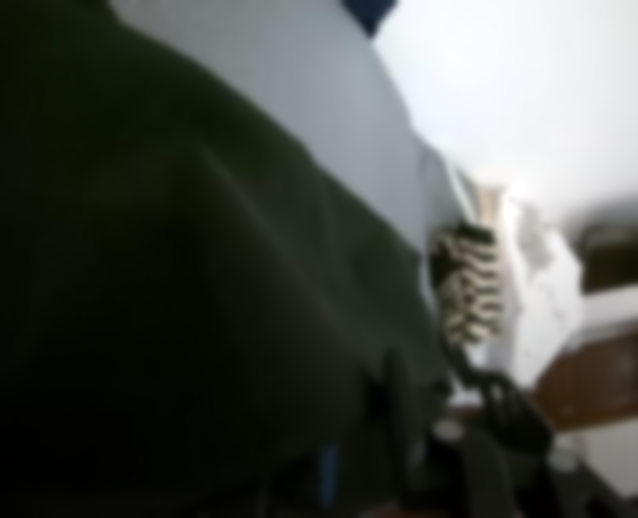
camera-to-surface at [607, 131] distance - 67.3 cm
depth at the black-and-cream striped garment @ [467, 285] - 71.7 cm
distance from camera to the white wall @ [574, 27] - 45.8 cm
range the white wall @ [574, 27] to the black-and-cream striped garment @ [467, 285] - 55.3 cm
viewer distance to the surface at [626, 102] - 57.3 cm
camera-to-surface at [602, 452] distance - 255.4 cm
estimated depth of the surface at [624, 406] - 267.9 cm
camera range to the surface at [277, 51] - 27.6 cm
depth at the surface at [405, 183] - 51.5 cm
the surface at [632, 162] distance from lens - 75.1 cm
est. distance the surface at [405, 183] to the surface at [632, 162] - 79.2 cm
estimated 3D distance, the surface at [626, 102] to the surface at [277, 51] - 78.8 cm
